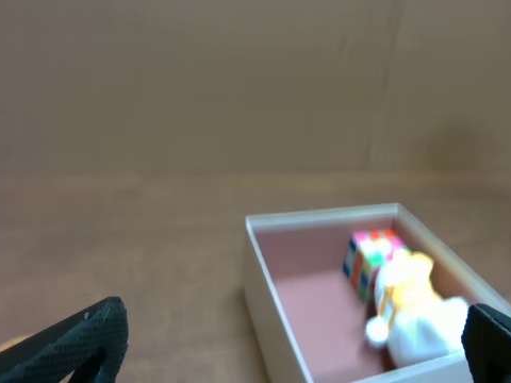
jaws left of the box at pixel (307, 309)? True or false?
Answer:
True
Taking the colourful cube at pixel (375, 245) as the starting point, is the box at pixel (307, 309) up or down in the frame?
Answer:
Down
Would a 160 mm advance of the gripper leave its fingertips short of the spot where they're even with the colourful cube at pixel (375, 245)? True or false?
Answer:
True
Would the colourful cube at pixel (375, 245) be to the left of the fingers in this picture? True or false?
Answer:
False
